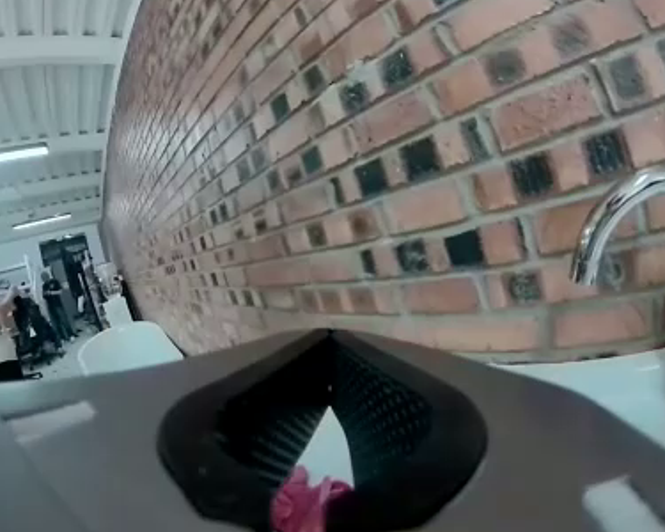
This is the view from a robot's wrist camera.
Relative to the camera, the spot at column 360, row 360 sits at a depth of 0.09 meters.
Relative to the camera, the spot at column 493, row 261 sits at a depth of 0.30 meters.
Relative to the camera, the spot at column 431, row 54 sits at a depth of 0.24 meters.
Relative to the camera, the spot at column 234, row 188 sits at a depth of 0.60 meters.
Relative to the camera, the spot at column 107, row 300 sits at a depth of 3.11 meters.
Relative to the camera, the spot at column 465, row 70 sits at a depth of 0.23 meters.
